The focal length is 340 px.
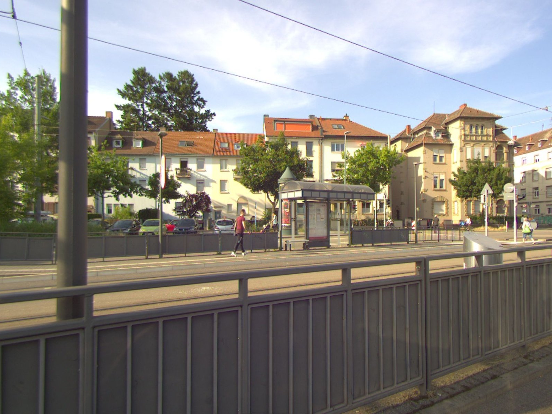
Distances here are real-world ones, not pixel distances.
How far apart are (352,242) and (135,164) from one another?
38349 mm

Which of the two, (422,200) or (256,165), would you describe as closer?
(256,165)

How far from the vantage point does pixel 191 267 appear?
10418 millimetres

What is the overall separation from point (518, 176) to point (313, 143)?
50.5 m

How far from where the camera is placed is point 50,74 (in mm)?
1390

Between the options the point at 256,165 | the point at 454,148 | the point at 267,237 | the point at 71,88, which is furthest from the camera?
the point at 454,148

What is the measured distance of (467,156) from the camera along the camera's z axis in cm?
4202

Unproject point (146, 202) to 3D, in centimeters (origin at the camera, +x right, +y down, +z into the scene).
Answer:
(-1789, -63, 4714)

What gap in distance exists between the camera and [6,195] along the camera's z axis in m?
19.5

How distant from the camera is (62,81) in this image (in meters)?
1.34

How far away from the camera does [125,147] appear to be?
47.1 metres

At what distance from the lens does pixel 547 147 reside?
63.8 metres

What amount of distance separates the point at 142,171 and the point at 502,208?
5280 cm

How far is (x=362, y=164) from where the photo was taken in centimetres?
4116

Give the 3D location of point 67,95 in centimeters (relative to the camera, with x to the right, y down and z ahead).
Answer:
(-89, -46, 147)

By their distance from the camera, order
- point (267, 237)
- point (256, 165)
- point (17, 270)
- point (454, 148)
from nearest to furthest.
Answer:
point (17, 270), point (267, 237), point (256, 165), point (454, 148)

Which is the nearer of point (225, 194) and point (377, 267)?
point (377, 267)

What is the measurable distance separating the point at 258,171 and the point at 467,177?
25723 millimetres

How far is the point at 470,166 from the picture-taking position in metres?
41.6

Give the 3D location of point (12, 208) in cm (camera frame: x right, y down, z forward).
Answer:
(-1626, 11, 2120)

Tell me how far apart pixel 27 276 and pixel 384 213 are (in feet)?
149

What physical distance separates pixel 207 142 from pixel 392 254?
4054cm

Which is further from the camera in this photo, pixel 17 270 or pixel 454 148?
pixel 454 148
